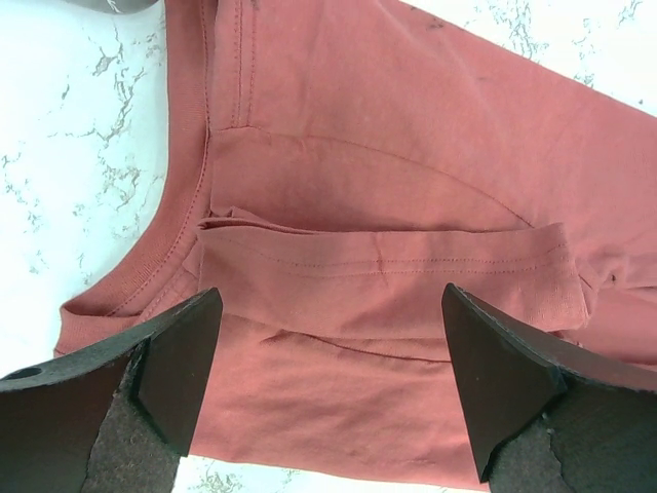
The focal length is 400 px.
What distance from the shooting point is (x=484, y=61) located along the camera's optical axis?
0.22 metres

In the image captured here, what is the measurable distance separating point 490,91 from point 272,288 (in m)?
0.16

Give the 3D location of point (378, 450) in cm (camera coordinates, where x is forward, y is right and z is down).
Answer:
(22.9, 2.5, 11.6)

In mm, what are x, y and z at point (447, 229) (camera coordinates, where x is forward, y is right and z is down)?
(220, 61, -10)

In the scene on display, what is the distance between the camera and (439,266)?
0.22m

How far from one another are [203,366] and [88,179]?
121 millimetres

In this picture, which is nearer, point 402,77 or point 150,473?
point 150,473

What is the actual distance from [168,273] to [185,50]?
107mm

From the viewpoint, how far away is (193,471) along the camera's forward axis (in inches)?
8.29

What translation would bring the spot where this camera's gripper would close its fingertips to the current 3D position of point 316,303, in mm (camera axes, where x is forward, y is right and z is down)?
(57, -7, 10)

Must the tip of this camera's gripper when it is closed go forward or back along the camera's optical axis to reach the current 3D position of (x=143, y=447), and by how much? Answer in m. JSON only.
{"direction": "back", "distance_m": 0.061}

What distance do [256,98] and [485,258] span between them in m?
0.14

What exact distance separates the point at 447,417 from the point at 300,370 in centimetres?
9.5

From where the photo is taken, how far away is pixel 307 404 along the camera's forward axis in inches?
8.47

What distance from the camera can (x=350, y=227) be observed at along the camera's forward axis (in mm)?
210

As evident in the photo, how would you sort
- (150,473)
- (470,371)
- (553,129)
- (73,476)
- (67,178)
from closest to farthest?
(73,476), (150,473), (470,371), (67,178), (553,129)

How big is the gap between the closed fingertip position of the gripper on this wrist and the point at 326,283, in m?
0.06

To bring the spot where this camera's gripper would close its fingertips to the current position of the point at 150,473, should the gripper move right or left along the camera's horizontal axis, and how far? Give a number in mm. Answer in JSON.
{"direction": "left", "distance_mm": 41}

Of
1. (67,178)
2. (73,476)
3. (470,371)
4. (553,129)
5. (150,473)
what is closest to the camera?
(73,476)

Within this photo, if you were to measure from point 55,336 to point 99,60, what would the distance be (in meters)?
0.13

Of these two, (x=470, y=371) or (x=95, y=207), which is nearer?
(x=470, y=371)

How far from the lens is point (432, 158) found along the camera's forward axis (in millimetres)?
214

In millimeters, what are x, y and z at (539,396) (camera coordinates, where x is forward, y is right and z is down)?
(79, 41, 30)

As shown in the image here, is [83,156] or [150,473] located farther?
[83,156]

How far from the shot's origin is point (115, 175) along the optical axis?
7.61 inches

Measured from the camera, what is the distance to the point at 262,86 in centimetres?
18.7

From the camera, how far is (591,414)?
0.207ft
